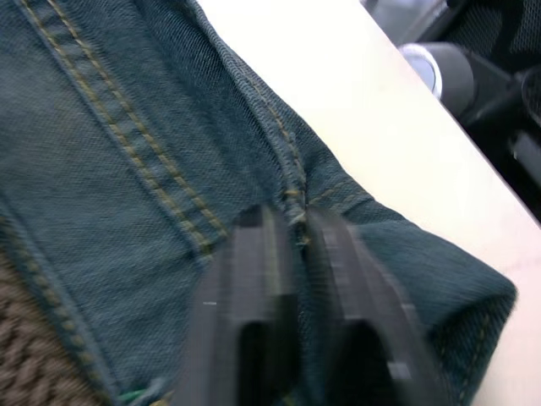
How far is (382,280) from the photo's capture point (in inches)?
2.54

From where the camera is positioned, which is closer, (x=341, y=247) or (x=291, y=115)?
(x=341, y=247)

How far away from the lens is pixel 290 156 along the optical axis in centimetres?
10.1

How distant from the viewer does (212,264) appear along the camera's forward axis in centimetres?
6.8

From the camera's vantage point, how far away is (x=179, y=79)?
120 mm

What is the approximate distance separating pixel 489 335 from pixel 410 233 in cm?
3.4

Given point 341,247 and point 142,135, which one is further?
point 142,135

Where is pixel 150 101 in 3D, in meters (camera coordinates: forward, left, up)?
(0.116, 0.042, 0.035)

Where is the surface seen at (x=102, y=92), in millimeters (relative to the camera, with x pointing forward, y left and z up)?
(113, 58, 38)

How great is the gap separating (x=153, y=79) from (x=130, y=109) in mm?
15

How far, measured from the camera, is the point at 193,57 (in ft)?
0.385

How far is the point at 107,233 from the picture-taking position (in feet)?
0.317

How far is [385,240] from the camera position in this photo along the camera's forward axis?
99 millimetres

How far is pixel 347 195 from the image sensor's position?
0.111 metres

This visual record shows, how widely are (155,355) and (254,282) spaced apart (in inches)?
1.63

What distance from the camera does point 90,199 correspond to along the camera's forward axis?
0.101 m

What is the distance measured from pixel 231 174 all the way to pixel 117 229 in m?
0.038

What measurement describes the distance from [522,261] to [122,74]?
0.539ft

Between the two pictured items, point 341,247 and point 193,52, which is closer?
point 341,247

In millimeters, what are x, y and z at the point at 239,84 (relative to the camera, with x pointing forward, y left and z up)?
(109, 10, 39)

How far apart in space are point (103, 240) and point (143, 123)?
4.1 cm
